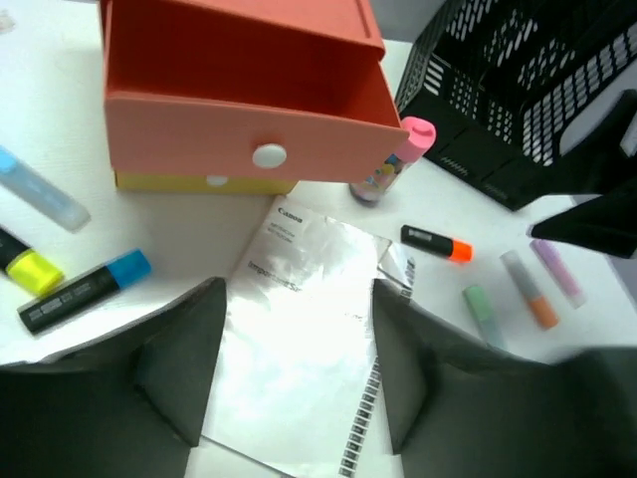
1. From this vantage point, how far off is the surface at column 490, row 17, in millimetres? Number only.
642
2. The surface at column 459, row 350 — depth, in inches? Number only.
3.1
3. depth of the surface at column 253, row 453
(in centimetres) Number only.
33.8
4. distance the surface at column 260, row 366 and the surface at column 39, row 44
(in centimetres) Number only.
42.0
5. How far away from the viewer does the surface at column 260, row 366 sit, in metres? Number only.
0.370
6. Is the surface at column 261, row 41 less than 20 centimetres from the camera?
no
